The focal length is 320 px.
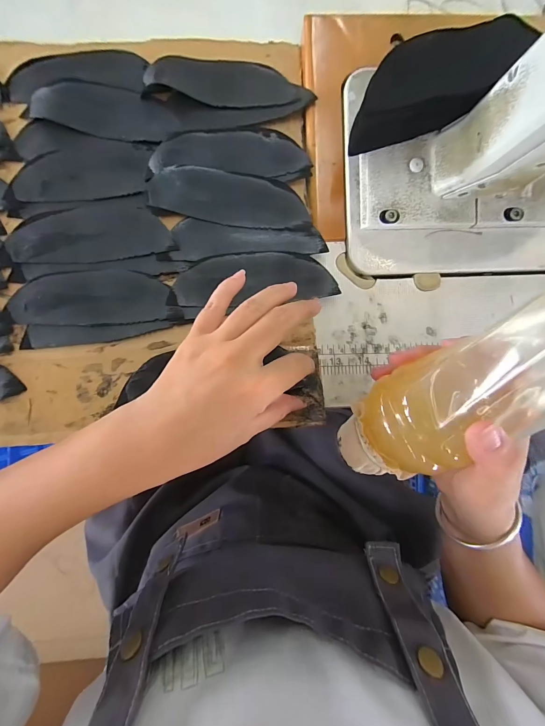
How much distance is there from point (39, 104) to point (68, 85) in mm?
30

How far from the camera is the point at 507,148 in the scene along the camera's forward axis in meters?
0.210

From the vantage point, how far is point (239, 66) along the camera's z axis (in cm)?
29.0

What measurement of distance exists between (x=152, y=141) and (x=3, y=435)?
0.904 feet

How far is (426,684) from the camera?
0.189m

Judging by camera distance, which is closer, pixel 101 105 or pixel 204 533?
pixel 101 105

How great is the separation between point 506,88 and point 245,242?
8.03 inches

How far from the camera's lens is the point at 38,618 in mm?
448

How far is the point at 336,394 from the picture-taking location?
27.7 cm

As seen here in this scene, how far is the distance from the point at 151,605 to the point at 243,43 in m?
0.482

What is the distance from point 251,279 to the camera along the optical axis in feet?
0.890

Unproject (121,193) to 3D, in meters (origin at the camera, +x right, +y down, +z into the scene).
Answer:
(-0.128, -0.145, 0.270)

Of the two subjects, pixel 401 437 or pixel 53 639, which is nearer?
pixel 401 437

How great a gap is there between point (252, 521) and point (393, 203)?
0.347m

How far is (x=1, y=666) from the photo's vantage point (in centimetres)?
19.6

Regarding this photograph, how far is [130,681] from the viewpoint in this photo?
180 mm

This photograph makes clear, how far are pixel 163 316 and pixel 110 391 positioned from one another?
0.247 ft

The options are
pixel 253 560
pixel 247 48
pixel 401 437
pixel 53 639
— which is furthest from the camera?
pixel 53 639

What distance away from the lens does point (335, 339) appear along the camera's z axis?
28.1 centimetres

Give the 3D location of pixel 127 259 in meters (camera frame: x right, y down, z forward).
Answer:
(-0.123, -0.088, 0.268)

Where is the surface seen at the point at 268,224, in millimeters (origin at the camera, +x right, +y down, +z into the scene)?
(-4, -122, 278)

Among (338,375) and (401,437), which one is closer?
(401,437)

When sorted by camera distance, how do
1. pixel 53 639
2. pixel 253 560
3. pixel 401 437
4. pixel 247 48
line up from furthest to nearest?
1. pixel 53 639
2. pixel 247 48
3. pixel 253 560
4. pixel 401 437
